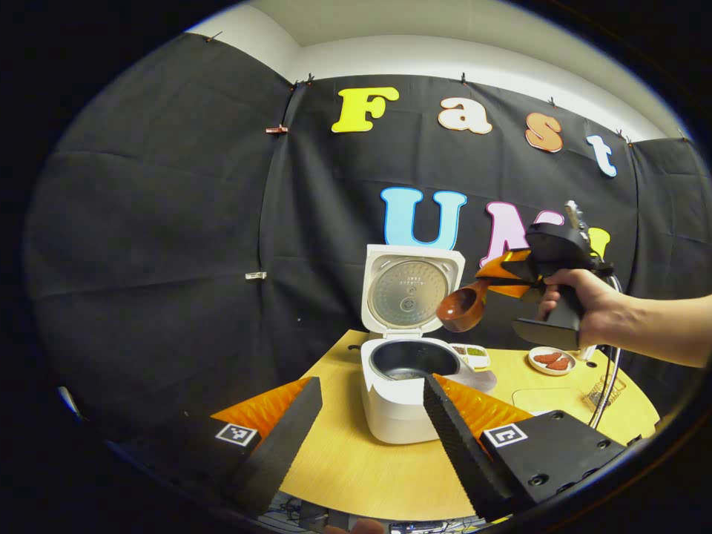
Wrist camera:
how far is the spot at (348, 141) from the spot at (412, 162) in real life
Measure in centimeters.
30.0 cm
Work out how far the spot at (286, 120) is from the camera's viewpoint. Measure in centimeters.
92.4 cm
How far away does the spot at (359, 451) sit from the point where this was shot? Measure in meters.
0.328 m
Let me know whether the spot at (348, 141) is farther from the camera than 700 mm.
Yes
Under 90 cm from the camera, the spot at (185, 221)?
Yes
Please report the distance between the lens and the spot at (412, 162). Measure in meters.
0.855 m
